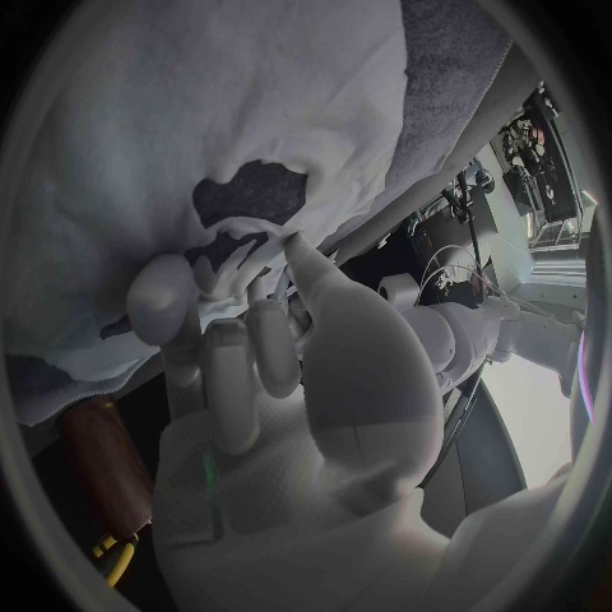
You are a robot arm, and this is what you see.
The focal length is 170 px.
Nearer to camera: pixel (371,175), or pixel (186,222)? pixel (186,222)
From the camera, how far is pixel (244,256) (m)? 0.099
Pixel (241,228) — depth (m)? 0.073
How much distance separates the camera from pixel (235,223) (m)? 0.067
Pixel (278,218) — depth (m)? 0.085
In this picture, how far from the camera is pixel (292,228) (m)? 0.107
